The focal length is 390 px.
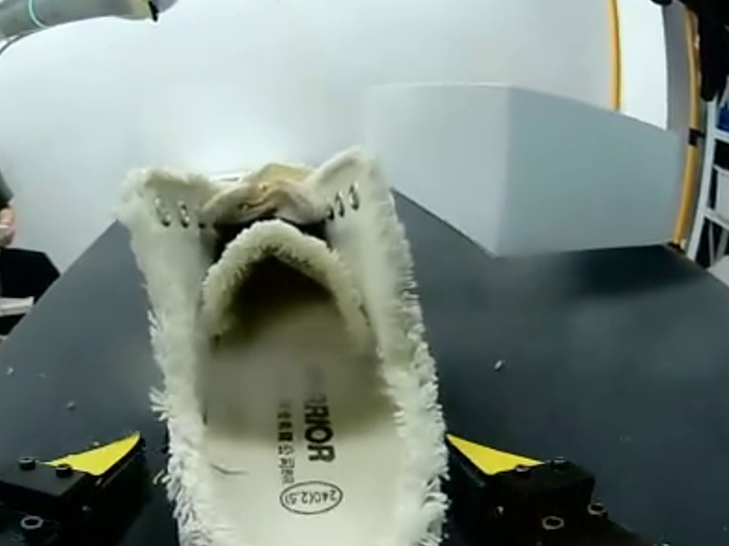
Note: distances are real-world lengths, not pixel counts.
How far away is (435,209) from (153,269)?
34.4 cm

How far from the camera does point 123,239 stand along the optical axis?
0.36m

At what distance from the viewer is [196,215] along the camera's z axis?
152 millimetres

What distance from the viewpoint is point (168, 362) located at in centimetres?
8.9

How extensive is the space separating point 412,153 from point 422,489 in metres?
0.41

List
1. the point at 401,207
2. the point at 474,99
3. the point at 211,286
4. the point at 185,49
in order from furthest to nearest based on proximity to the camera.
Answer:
1. the point at 185,49
2. the point at 401,207
3. the point at 474,99
4. the point at 211,286

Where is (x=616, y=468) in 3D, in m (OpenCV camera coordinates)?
(0.109, 0.075, 0.123)

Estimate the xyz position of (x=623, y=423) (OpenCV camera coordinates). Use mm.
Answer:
(126, 65, 146)

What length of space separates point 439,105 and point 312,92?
120.8cm

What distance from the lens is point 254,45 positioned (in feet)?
4.21

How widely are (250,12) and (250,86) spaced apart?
12.43 inches

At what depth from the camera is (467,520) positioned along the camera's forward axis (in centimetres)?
8.4

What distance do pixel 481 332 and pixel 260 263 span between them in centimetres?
13.7

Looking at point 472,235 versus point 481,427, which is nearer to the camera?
point 481,427

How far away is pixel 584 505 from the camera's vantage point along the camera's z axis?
0.209 ft

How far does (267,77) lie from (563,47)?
52.97 inches

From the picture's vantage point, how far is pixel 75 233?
4.524 feet

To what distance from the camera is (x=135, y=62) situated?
1.18m

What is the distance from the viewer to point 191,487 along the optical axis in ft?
0.22

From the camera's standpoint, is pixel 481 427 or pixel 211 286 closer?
pixel 211 286

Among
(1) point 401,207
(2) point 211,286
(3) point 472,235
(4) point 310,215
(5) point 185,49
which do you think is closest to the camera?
(2) point 211,286

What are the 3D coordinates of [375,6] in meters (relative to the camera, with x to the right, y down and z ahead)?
(0.092, -1.057, 1.306)
